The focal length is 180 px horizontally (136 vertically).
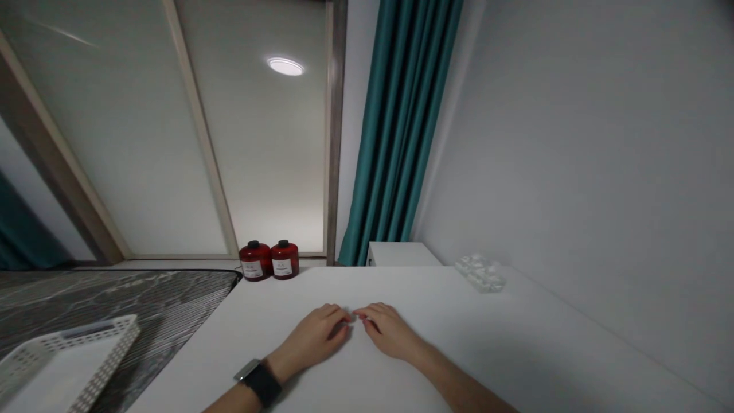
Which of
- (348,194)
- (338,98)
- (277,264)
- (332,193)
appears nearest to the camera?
(277,264)

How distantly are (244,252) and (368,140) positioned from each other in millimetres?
928

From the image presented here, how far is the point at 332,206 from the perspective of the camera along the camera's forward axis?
1.364 metres

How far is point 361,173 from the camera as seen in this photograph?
113.2 centimetres

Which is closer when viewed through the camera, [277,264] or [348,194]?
[277,264]

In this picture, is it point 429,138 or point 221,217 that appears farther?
point 221,217

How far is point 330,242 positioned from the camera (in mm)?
1524

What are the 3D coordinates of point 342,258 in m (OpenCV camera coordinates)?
(-0.203, 0.553, 1.527)

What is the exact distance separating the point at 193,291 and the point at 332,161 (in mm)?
1081

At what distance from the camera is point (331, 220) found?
4.713ft

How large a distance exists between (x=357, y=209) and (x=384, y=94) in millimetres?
862

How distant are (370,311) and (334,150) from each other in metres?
1.123

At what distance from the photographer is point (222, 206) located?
1.454 metres

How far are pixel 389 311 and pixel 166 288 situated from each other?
0.912 m

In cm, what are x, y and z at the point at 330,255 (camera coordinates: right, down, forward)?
(-32.3, 55.3, 163.2)

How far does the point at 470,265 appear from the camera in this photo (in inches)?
24.01

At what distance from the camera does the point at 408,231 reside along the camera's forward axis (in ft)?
4.541

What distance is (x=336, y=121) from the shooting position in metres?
1.067

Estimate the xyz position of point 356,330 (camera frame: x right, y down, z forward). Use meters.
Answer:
(-0.021, 0.345, 0.387)

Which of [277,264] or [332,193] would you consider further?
[332,193]

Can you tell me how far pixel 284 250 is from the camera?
1.655ft

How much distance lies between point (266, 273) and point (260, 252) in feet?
0.295

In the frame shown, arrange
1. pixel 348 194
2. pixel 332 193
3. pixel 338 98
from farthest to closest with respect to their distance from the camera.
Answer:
pixel 348 194 > pixel 332 193 > pixel 338 98
